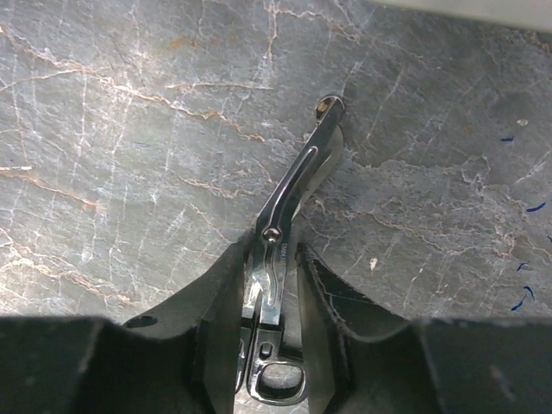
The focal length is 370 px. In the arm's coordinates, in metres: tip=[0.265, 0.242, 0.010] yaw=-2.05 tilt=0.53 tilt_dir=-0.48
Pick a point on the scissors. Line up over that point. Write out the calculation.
Scissors: pixel (261, 353)
Going straight down, the gripper lands at: (270, 249)
Gap right in the image: about -0.004 m
Gap up in the image: about -0.053 m
Image right, in the arm's axes = (cos(yaw), sin(yaw)) = (cos(-2.05), sin(-2.05)) = (-0.461, -0.887)
Image up, in the arm's axes = (-sin(yaw), cos(yaw)) = (0.887, -0.461)
Move = gap right * image right + gap up * image up = -0.004 * (-0.461, -0.887) + (-0.053) * (0.887, -0.461) = (-0.045, 0.028) m
Goal = tip + move = (0.265, 0.242) + (-0.045, 0.028) = (0.220, 0.270) m
Length of the move = sqrt((-0.045)^2 + 0.028^2) = 0.053 m
Lined up before moving (within 0.02 m)? 0.053 >= 0.02, so no
